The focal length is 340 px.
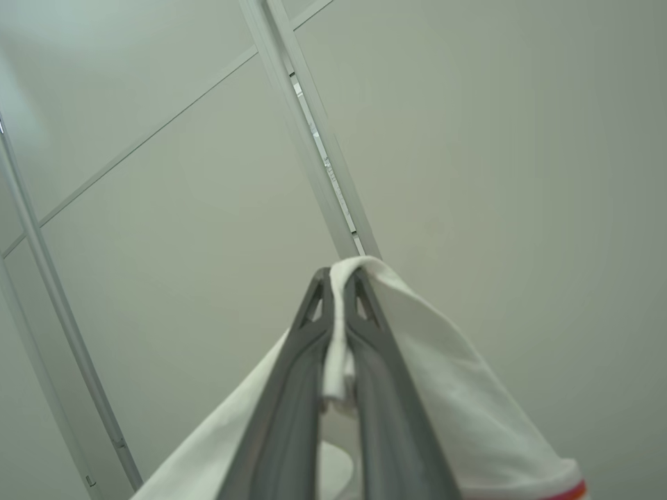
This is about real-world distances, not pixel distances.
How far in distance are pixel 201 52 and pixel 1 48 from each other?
59.3 centimetres

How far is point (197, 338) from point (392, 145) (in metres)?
0.518

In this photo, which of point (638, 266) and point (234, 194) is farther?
point (234, 194)

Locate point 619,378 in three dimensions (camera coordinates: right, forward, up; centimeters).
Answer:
(38.6, 45.7, -17.4)

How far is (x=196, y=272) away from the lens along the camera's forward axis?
657 millimetres

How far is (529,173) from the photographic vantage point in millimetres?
461

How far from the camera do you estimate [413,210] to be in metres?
0.511

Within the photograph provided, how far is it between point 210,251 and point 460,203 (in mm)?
444

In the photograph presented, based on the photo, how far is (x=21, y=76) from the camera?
2.446 ft

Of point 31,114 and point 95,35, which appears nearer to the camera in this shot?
point 95,35

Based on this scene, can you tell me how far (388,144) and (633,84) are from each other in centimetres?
30.4

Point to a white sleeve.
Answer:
[460,409]

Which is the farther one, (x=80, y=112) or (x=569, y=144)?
(x=80, y=112)

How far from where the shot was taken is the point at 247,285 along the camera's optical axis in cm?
62.2

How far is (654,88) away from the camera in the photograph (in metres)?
0.401

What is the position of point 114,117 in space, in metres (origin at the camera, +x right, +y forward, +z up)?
(-0.443, 0.674, 0.268)

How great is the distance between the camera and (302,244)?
0.573 metres

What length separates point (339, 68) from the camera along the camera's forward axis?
1.692 feet
